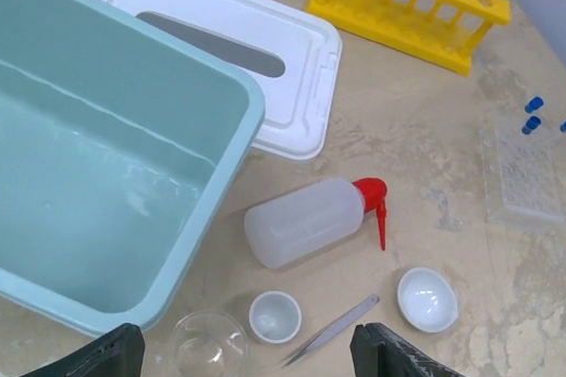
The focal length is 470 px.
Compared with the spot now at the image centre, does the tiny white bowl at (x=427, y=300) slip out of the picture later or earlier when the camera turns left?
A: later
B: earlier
B
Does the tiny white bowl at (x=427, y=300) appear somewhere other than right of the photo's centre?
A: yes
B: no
B
